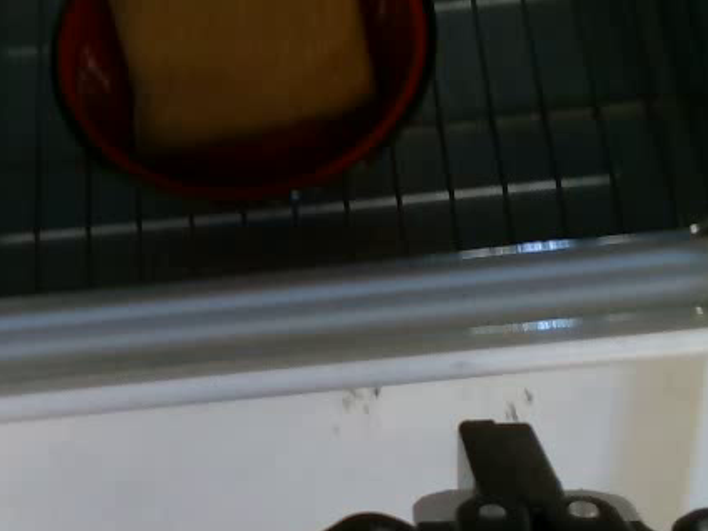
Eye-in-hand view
Under 200 mm from the camera, the red bowl @ column 396, row 47? True or false?
false

The spot at pixel column 463, row 294 or the spot at pixel column 505, row 191: which one is nearer the camera?
the spot at pixel column 463, row 294

distance from camera to the spot at pixel column 356, row 91? A rough figure will do.
about 445 mm

The spot at pixel column 448, row 22: how much farther than the yellow sponge @ column 231, row 15? A rough figure will do.
about 104 mm

How far from the camera would you say the spot at pixel column 67, row 493 is? A rough figure will do.
about 452 mm

what is distance between the red bowl @ column 396, row 47 and the yellow sponge @ column 231, row 15
A rough figure will do.
about 71 mm

